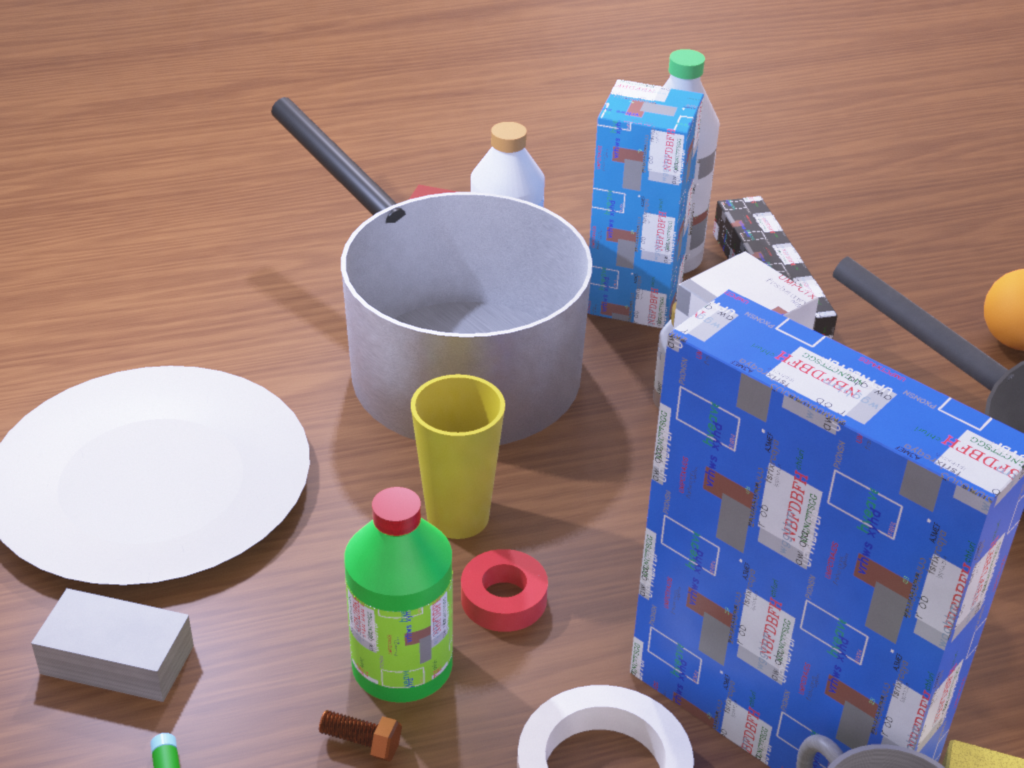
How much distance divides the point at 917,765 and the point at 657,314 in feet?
1.778

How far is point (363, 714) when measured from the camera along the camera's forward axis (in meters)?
0.987

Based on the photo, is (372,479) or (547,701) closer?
(547,701)

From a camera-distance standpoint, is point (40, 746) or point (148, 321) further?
point (148, 321)

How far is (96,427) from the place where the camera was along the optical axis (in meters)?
1.190

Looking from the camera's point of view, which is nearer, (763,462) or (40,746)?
(763,462)

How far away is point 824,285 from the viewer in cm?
137.3

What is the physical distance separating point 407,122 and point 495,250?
34.4 cm

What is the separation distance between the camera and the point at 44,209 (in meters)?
1.442

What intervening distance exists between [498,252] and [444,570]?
0.426 meters

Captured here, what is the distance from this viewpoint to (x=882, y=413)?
782 millimetres

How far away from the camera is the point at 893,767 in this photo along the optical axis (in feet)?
2.840

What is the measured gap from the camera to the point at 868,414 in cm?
78.1

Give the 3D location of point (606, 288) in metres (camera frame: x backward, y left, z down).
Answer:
(-1.308, -0.083, -0.084)

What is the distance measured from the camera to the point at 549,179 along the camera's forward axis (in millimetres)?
1504

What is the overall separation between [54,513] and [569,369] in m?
0.411

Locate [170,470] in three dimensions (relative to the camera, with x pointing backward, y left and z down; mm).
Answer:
(-1157, 265, 67)
